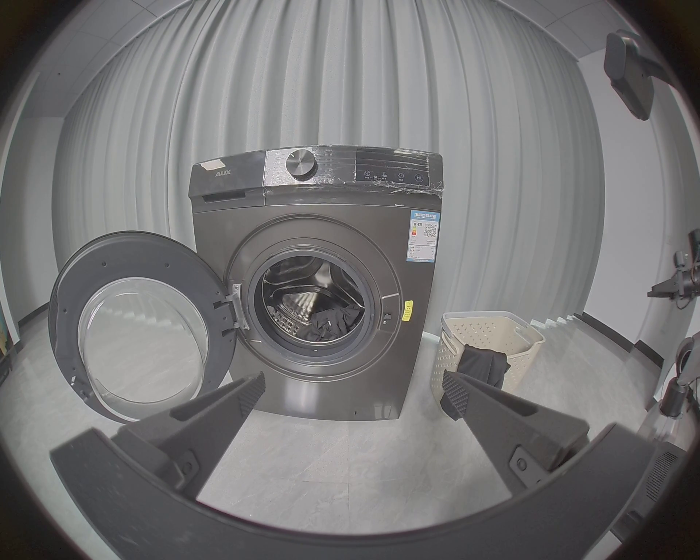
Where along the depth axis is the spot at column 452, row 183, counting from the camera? Around 0.850 meters.
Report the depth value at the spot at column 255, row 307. Around 0.462 meters.
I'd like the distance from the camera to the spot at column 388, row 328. Around 0.468 meters.
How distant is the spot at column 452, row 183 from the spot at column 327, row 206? Around 0.831 meters.
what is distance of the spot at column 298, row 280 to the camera Around 0.744 meters.
